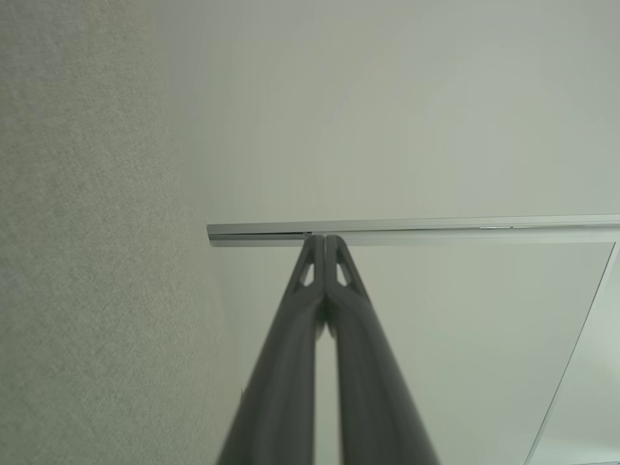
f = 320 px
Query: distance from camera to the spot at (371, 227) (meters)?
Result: That's 0.717m.
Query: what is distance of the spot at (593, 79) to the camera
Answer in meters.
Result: The depth is 0.569m.
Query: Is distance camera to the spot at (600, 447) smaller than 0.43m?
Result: no
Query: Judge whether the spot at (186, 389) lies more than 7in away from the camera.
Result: yes
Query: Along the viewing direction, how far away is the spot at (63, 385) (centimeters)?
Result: Approximately 18.4cm.
